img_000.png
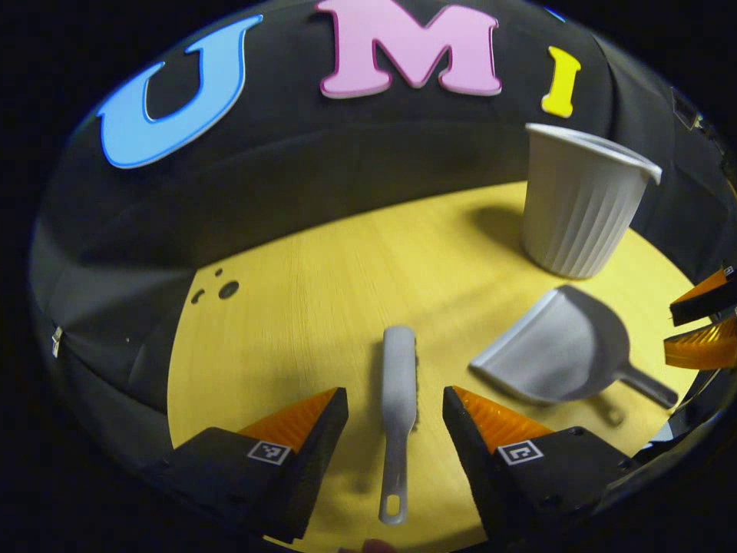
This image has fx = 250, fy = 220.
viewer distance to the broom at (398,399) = 19.4 cm
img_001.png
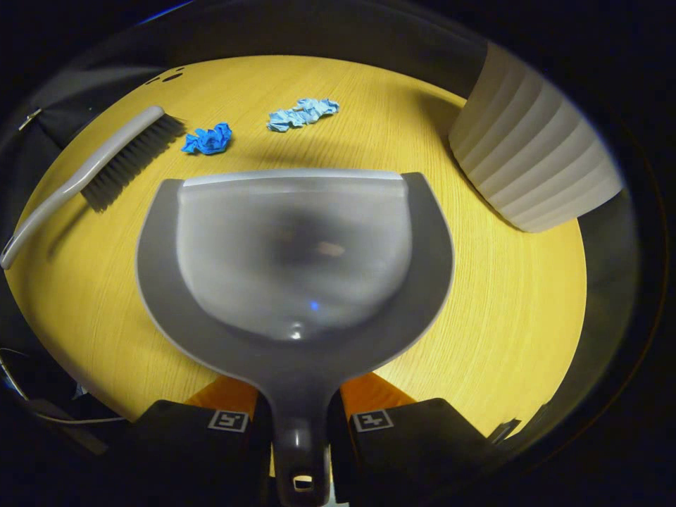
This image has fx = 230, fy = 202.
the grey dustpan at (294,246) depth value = 15.7 cm
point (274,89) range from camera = 22.0 cm
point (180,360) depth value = 11.3 cm
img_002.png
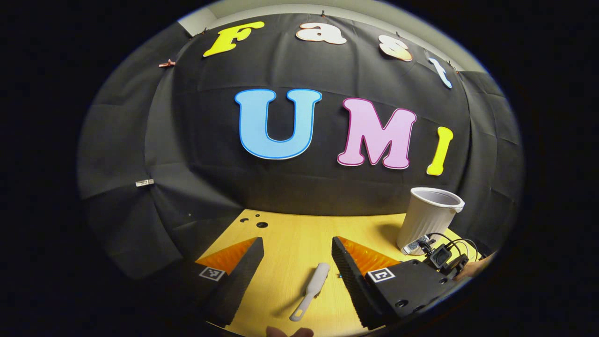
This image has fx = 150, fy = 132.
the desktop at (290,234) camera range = 56.4 cm
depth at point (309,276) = 34.3 cm
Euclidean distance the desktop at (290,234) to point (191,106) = 71.3 cm
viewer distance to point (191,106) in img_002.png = 42.0 cm
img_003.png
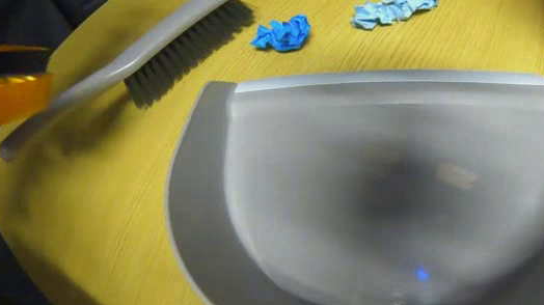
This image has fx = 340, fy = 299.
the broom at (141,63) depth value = 25.6 cm
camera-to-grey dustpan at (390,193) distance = 15.4 cm
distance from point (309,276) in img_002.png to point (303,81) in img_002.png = 69.0 cm
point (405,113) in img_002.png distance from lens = 42.6 cm
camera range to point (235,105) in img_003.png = 20.1 cm
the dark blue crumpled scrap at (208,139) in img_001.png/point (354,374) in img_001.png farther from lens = the dark blue crumpled scrap at (208,139) in img_001.png
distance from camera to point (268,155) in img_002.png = 49.6 cm
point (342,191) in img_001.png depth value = 16.9 cm
